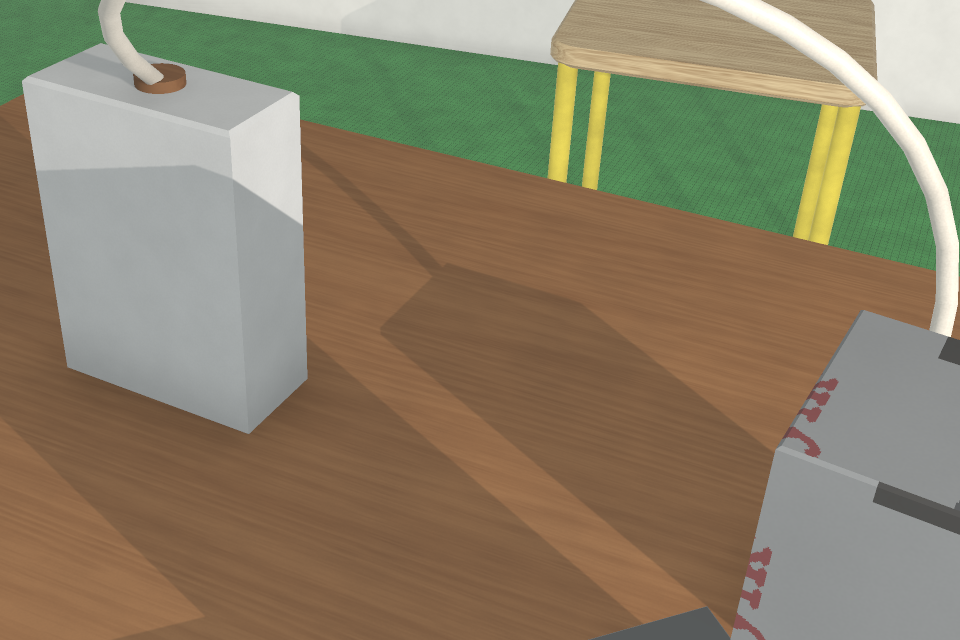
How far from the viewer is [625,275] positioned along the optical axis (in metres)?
0.711

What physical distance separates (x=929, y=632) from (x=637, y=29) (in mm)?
1578

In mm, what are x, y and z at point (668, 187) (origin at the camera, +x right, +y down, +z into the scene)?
(360, -253, 2352)

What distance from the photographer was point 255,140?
0.505 meters

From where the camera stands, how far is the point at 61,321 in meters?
0.590

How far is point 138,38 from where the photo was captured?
284.6cm

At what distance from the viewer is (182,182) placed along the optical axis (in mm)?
510

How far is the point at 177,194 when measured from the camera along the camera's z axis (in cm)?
51.5

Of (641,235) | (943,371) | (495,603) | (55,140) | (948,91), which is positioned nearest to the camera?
(943,371)

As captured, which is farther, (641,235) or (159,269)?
(641,235)

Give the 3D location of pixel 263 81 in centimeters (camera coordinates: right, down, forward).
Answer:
(-47.0, -51.8, 267.5)

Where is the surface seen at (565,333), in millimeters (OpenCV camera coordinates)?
(46, 7, 657)

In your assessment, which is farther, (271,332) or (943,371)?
(271,332)

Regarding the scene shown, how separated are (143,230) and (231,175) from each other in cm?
6.3

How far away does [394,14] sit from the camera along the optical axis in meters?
2.882

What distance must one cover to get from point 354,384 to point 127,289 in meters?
0.119

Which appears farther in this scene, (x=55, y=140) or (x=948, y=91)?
(x=948, y=91)

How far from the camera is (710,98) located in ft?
8.953

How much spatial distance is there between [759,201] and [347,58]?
103.2cm

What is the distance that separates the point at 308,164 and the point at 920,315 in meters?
0.391

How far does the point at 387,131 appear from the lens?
8.186 feet

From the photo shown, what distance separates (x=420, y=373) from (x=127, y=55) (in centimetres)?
22.0

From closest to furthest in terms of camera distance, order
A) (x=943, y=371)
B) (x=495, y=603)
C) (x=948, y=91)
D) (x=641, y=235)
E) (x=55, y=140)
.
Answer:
(x=943, y=371) < (x=495, y=603) < (x=55, y=140) < (x=641, y=235) < (x=948, y=91)
